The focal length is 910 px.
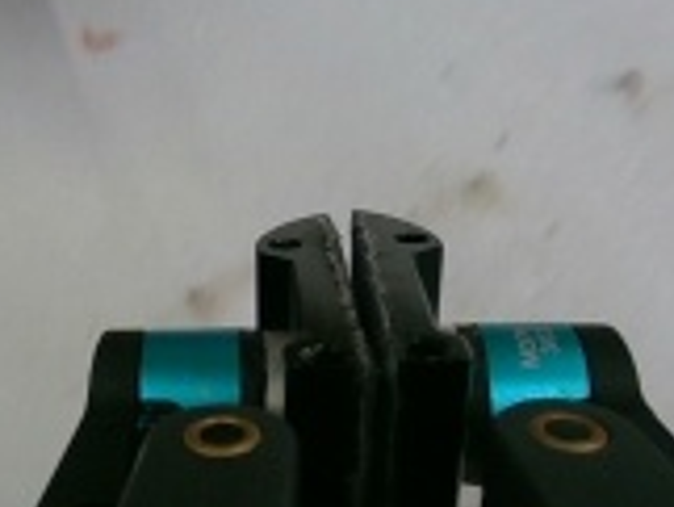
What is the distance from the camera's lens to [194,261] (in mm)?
202

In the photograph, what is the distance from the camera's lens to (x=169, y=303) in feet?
0.639

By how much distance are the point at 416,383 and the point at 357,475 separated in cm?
1.2

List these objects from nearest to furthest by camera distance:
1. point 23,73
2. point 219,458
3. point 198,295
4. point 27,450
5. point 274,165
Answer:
point 219,458, point 27,450, point 198,295, point 274,165, point 23,73

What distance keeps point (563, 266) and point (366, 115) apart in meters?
0.062

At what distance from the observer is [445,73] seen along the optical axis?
237 millimetres

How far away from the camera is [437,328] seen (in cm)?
9.1

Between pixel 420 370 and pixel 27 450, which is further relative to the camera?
pixel 27 450

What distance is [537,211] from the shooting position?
0.209m

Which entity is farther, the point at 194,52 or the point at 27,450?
the point at 194,52

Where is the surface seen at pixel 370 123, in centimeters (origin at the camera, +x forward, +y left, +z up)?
(22.7, -0.8, 3.1)

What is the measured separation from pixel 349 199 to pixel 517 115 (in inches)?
1.89

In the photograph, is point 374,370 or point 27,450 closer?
point 374,370

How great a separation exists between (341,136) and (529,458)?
15.8cm

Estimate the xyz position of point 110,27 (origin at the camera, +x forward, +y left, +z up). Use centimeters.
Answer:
(25.2, 6.2, 6.1)

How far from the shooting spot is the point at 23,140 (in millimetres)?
226

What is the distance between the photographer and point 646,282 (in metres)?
0.196

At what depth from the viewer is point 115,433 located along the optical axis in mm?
85

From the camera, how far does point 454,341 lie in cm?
8.8

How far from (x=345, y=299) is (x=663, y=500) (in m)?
0.042

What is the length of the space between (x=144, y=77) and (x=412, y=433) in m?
0.174

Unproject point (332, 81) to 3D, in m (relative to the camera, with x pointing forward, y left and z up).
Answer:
(0.236, 0.002, 0.043)

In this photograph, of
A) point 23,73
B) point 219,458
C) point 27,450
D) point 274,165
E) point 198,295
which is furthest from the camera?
point 23,73
